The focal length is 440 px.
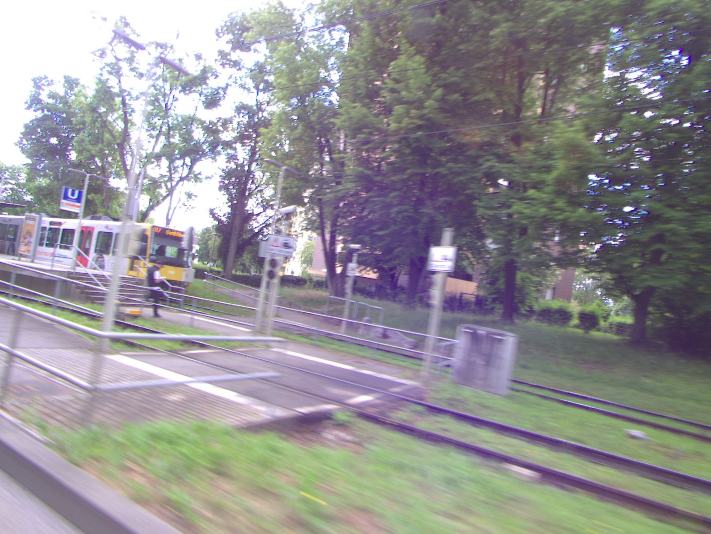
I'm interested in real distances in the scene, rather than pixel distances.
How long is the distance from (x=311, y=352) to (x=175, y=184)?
108 feet

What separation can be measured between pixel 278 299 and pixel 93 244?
32.1 feet

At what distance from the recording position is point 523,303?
69.1 ft

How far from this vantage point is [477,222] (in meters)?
19.6

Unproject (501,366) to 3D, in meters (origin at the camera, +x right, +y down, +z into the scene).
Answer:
(3.01, 1.98, 8.84)

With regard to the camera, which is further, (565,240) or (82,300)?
(82,300)

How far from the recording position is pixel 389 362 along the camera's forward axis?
11460 mm

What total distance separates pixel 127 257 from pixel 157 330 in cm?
535

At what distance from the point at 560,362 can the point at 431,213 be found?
23.5 ft

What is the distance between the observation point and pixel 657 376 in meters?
12.9

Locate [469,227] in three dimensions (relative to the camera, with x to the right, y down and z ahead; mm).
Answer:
(4747, -1587, 18099)

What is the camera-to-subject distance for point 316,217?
2731 cm

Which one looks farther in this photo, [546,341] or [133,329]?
[546,341]

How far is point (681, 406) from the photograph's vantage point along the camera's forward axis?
10.7 m

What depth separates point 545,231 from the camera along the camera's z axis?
14.2 meters

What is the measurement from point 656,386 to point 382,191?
12325 millimetres

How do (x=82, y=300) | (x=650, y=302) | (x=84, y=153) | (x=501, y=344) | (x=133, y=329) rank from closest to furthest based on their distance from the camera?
(x=501, y=344) → (x=133, y=329) → (x=82, y=300) → (x=650, y=302) → (x=84, y=153)

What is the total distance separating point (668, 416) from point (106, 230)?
24.3 meters

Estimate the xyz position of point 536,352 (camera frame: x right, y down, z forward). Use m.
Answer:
(6.53, 2.97, 15.50)

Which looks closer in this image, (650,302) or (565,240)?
(565,240)

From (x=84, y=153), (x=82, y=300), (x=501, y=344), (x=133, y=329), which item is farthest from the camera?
(x=84, y=153)

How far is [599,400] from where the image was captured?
34.3 feet

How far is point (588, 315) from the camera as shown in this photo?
25275mm
